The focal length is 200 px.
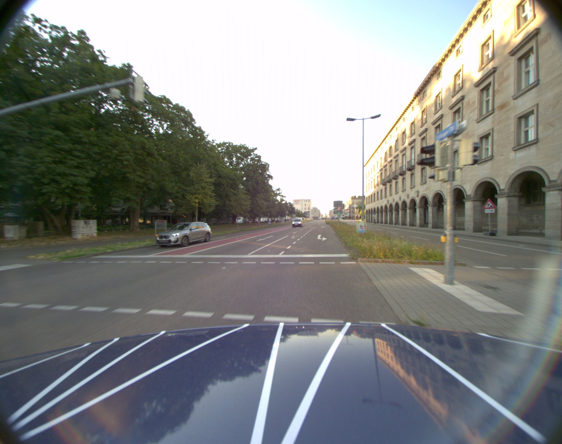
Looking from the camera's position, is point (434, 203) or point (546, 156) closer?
point (546, 156)

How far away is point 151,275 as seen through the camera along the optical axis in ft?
21.5

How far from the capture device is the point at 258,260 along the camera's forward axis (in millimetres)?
8213

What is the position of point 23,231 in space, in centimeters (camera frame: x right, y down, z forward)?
(-1880, 55, 1433)

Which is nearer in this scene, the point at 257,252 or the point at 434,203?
the point at 257,252

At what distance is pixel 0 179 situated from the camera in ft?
33.8

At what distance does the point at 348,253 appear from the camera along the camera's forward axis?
28.4 ft

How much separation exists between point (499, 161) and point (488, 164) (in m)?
1.11

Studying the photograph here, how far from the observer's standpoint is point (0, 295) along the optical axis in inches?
201

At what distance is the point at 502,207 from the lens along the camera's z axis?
15739 millimetres

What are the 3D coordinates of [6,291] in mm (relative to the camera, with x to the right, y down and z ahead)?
(-7571, 1836, 5423)

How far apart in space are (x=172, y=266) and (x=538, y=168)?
2251cm

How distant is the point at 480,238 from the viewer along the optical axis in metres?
15.9

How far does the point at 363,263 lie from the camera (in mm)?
6470

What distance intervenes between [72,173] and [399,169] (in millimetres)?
44149

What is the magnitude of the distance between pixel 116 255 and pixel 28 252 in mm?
5510

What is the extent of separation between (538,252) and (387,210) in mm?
40380

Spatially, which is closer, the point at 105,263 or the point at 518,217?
the point at 105,263

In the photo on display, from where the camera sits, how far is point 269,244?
13.4 m

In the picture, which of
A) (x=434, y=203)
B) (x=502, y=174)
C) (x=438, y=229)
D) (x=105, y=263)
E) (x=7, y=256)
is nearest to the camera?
(x=105, y=263)

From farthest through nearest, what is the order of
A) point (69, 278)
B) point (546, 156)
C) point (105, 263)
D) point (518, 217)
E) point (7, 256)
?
point (518, 217), point (546, 156), point (7, 256), point (105, 263), point (69, 278)

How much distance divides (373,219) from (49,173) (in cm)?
6230

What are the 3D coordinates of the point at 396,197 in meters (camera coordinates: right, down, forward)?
(22.84, -5.31, 39.25)
